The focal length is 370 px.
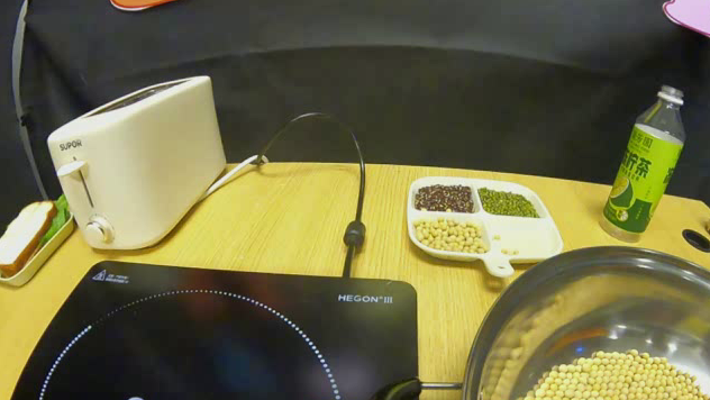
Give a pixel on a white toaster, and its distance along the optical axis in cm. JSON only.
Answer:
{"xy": [143, 162], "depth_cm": 31.1}

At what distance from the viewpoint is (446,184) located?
0.40 metres

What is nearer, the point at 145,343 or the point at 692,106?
the point at 145,343

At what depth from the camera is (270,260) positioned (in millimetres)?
312

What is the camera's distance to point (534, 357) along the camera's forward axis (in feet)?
0.55

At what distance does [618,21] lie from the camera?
0.40 m

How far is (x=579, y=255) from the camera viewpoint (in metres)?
0.18

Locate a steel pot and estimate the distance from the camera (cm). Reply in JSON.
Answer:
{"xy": [609, 302], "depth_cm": 18.3}

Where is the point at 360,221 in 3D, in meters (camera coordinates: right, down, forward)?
(0.005, 0.023, 0.337)

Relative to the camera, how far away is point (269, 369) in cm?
16.7

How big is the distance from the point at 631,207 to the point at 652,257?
159mm

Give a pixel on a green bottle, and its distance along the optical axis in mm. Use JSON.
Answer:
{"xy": [645, 173], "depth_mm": 277}

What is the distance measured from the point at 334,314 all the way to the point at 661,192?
35.4cm

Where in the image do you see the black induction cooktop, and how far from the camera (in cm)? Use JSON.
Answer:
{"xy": [205, 370], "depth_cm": 16.4}

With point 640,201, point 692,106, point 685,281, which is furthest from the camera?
point 692,106

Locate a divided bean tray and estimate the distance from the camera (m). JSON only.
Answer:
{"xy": [485, 218], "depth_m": 0.328}

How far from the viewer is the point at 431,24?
49.9cm

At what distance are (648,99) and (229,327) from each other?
0.68 meters

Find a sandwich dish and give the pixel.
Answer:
(25, 241)

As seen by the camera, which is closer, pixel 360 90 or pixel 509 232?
pixel 509 232

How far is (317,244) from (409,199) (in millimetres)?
108

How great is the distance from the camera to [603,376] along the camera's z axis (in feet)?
0.52

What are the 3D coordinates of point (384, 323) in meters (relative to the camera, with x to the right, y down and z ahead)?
(0.016, 0.080, 0.196)
